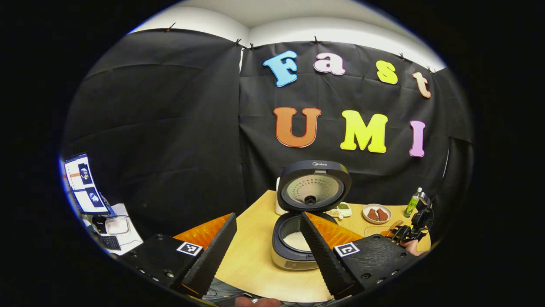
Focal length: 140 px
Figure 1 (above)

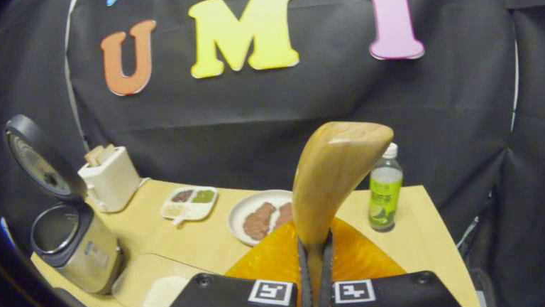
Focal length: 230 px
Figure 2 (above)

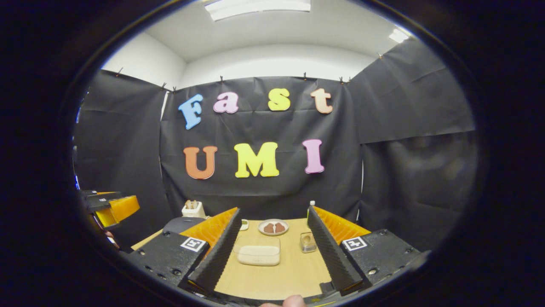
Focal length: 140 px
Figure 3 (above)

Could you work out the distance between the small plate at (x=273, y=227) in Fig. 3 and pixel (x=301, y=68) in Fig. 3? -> About 185 centimeters.
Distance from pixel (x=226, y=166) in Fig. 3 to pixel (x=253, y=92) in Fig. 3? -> Looks like 80 centimeters.
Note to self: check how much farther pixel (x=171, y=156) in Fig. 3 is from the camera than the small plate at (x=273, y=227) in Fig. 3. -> 14 centimeters more distance.
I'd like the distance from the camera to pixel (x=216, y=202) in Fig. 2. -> It's 63 centimeters away.
